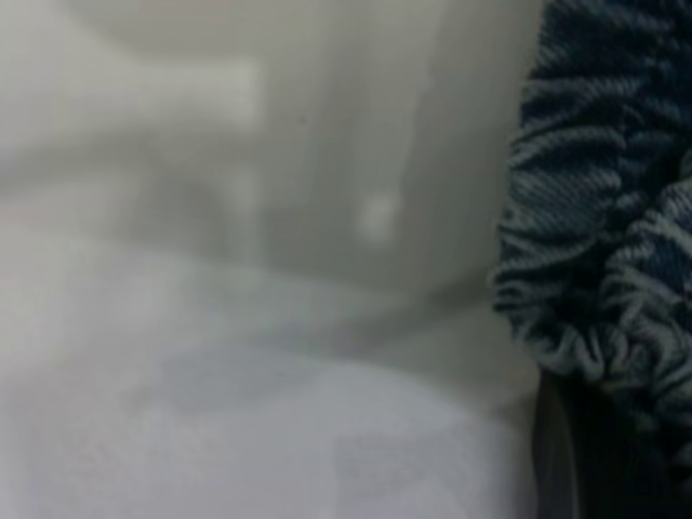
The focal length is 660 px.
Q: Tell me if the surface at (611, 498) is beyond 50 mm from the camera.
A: Yes.
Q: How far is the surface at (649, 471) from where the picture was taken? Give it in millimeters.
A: ~94 mm.
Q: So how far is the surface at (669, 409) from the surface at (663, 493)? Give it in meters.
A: ~0.018 m.
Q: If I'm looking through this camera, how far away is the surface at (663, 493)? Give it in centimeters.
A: ~8.8 cm.
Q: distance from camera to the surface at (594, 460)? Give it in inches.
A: ~3.7 in.
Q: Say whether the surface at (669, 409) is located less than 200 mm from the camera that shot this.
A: Yes.
